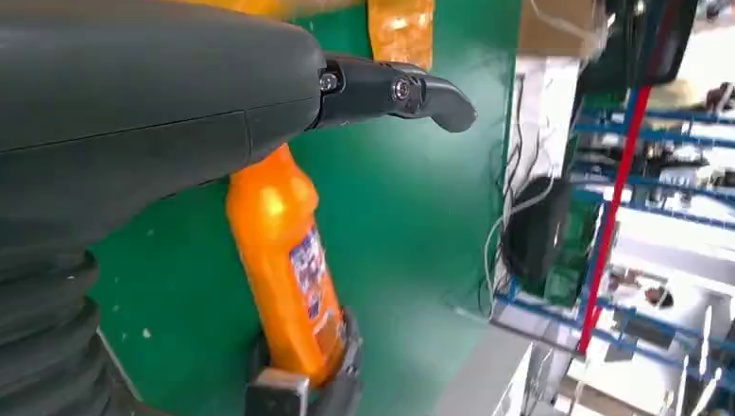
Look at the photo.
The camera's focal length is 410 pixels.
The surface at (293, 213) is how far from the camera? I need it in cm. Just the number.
34.5
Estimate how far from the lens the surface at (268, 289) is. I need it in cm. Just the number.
36.7
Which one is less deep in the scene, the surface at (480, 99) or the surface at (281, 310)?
surface at (281, 310)
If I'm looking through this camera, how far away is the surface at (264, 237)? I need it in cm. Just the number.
33.9
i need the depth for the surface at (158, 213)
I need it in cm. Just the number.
31.5
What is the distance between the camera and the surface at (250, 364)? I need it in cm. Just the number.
42.7
